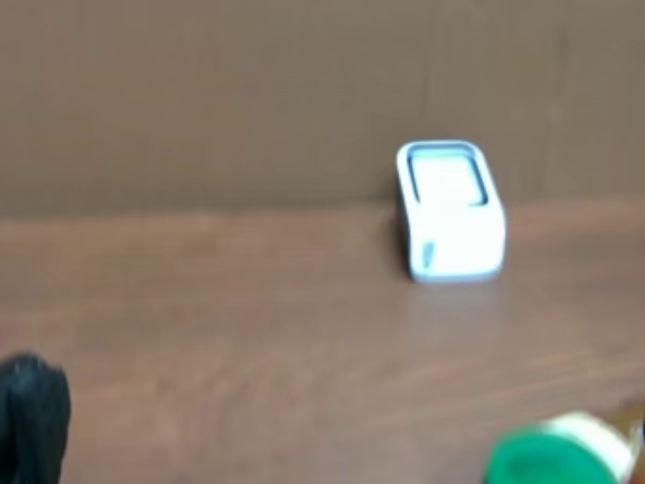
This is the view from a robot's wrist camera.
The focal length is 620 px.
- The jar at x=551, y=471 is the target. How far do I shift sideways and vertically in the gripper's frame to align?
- 4.1 in right; 7.9 in down
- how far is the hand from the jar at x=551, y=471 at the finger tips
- 10.5 in
